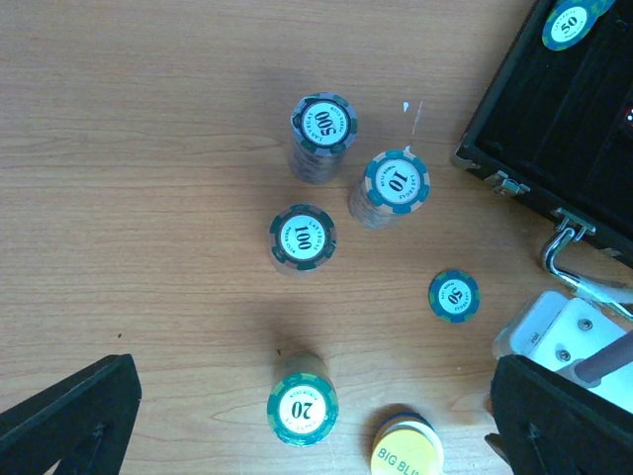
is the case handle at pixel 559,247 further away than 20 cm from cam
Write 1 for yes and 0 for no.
1
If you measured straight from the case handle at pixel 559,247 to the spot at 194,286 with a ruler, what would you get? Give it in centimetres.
27.5
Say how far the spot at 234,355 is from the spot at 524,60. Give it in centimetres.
32.2
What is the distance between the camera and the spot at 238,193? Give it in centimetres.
29.2
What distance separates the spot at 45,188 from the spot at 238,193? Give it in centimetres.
14.1
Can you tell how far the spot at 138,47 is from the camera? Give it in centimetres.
29.9
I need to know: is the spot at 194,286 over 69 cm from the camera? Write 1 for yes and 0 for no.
0
